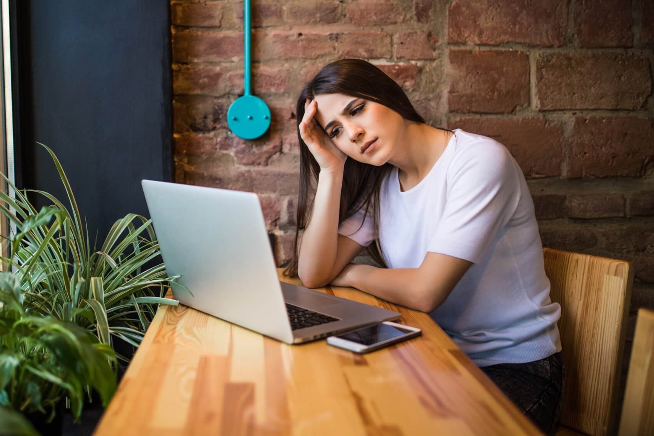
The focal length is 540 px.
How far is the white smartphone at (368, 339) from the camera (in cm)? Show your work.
Opposite edges: (326, 342), (421, 330)
Physical size across the line of sight ≈ 16.8 cm
Size in pixels = √((421 - 326)² + (342 - 330)²) = 96 px
Depth = focal length × physical size / size in pixels = 540 × 16.8 / 96 = 94.5 cm
